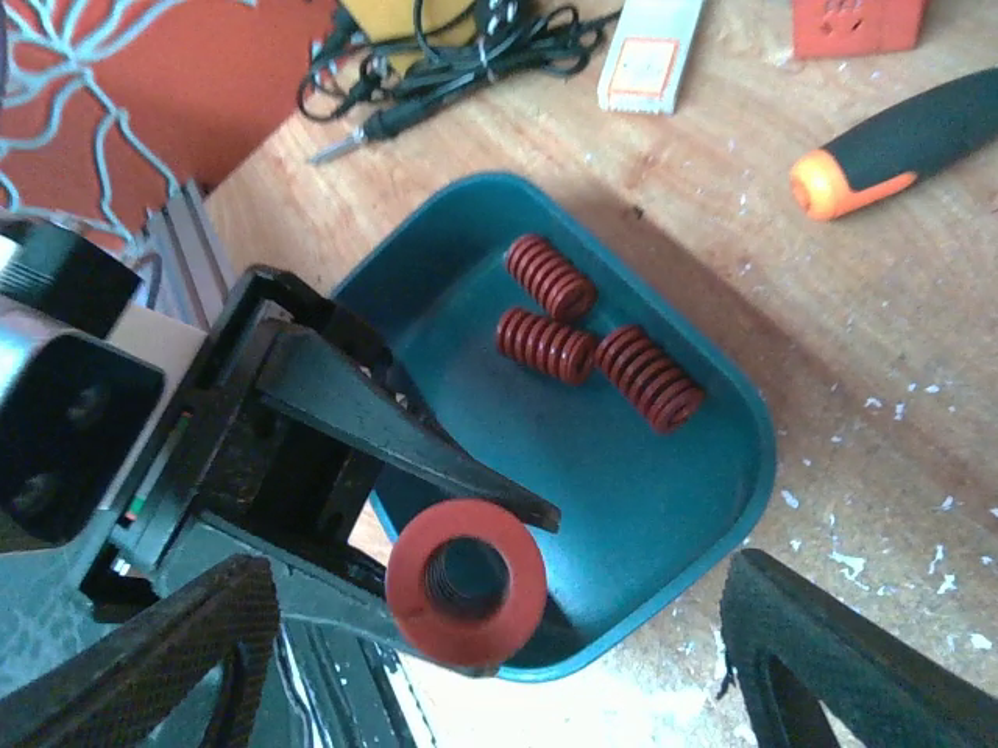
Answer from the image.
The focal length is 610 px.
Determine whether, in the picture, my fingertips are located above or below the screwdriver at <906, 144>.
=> The fingertips appear below the screwdriver at <906, 144> in the picture.
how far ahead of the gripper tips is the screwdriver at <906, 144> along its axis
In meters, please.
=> Around 0.221 meters forward.
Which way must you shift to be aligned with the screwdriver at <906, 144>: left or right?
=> From what I can see, right.
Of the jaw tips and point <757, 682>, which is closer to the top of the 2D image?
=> The jaw tips are closer to the top edge than point <757, 682>.
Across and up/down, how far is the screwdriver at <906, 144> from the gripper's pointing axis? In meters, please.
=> It's 0.182 meters right and 0.042 meters up.
